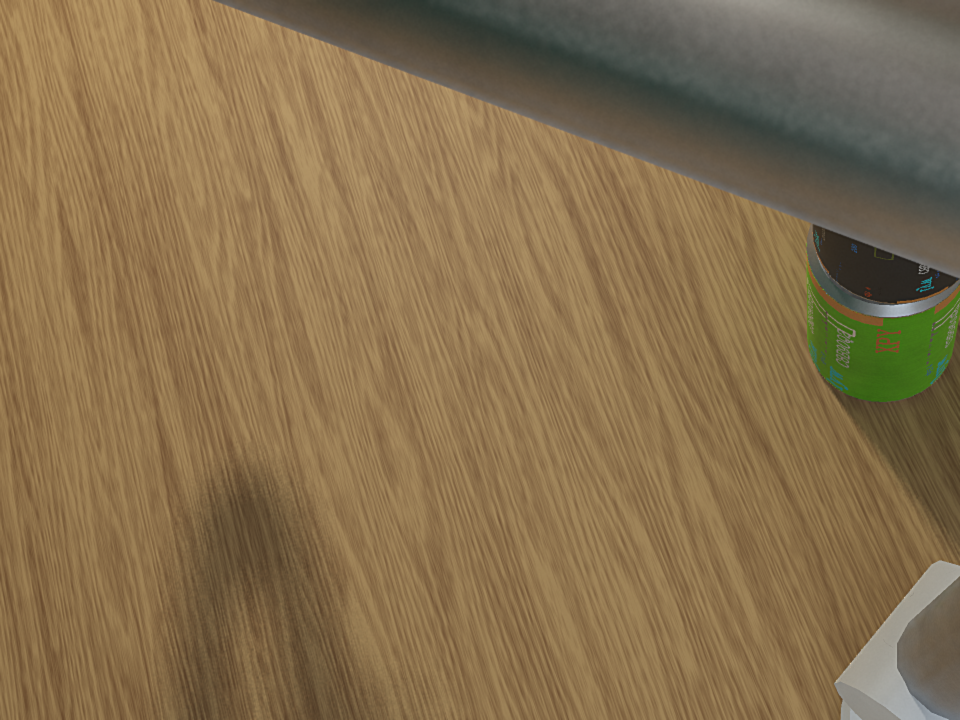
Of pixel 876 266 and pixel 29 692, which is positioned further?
pixel 29 692

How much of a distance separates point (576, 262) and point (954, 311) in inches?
8.64

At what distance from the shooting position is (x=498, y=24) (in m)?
0.292

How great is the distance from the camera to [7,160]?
971mm

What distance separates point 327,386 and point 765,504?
0.249m

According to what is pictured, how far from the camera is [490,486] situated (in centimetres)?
82.0

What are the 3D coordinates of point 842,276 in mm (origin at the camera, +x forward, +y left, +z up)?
(693, -162, 37)

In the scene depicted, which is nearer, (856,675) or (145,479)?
(856,675)

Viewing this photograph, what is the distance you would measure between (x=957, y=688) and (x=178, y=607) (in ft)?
1.456

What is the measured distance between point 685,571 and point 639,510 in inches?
1.58

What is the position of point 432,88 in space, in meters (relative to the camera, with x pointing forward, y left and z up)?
(0.931, 0.029, 0.163)

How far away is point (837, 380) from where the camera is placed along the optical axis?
2.589ft

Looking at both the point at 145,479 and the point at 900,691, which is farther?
the point at 145,479

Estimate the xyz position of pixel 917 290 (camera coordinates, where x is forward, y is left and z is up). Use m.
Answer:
(0.683, -0.193, 0.031)

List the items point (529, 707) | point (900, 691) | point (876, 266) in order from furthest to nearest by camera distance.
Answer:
point (529, 707), point (876, 266), point (900, 691)

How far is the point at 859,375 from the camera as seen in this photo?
0.768 metres

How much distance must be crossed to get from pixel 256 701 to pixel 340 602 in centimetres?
6.6

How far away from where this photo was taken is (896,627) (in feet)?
1.971

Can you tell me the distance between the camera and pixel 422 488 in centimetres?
82.7

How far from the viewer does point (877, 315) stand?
27.66 inches

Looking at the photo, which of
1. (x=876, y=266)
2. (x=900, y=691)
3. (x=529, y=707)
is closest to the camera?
(x=900, y=691)

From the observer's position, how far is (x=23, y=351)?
911mm

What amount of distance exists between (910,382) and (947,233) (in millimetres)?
540
